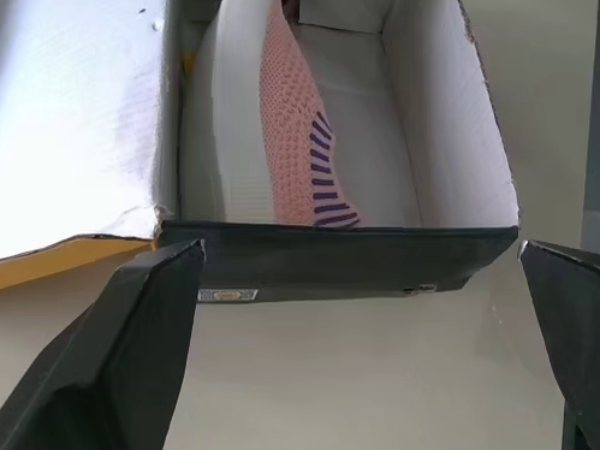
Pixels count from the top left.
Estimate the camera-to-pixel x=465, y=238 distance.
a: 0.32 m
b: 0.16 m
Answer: b
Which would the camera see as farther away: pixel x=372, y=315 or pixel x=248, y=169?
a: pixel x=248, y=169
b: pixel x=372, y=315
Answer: b
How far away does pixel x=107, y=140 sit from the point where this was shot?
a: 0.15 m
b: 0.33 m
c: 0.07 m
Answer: a
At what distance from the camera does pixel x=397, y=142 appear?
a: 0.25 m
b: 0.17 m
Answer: a
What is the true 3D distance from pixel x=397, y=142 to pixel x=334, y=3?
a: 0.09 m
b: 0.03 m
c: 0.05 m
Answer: a
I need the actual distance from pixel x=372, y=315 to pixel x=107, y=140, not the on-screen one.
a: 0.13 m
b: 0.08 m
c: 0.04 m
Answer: a
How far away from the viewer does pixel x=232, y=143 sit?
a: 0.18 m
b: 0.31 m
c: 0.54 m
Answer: a
